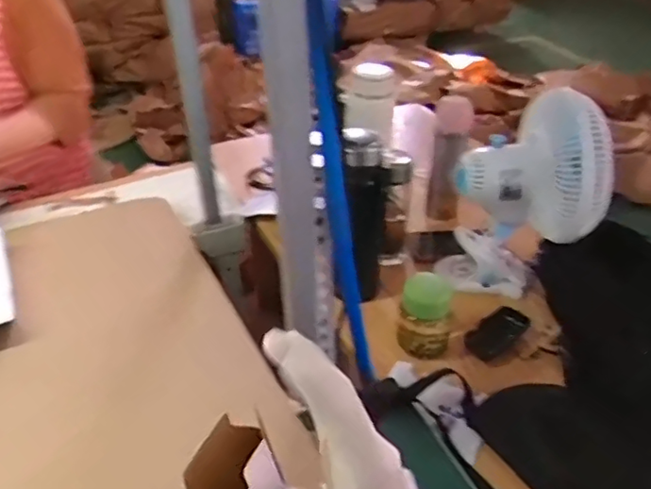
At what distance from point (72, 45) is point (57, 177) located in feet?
0.85

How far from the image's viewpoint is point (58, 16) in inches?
44.28

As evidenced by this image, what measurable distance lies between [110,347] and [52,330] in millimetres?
98

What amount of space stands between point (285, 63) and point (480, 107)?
2.28m

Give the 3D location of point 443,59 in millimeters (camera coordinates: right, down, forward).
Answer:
(517, -805, 2620)

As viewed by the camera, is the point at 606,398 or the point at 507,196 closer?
the point at 606,398

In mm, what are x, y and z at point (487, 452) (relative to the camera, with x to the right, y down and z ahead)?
(189, 242, 699)

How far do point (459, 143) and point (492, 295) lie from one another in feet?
0.80

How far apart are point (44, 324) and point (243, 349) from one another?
27.0cm

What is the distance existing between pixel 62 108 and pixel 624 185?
1872mm

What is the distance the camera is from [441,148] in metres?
0.97

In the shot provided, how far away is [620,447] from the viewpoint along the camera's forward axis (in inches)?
28.14

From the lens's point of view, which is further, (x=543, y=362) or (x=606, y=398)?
(x=543, y=362)

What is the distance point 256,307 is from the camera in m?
1.12

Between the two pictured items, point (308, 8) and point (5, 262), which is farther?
point (5, 262)

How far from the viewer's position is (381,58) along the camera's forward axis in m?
2.70

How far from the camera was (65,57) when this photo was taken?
1.15m

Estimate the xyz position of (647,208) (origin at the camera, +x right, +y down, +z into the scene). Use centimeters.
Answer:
(105.1, -11.9, 195.8)

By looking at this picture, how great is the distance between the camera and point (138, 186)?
1.15 m

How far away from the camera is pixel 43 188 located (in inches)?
47.92

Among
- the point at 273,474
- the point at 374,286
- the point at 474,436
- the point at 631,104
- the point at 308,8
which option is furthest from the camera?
the point at 631,104

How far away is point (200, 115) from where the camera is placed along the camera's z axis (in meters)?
0.91

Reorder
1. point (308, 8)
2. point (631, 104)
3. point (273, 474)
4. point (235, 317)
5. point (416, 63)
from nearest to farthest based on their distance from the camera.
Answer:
point (273, 474)
point (308, 8)
point (235, 317)
point (631, 104)
point (416, 63)
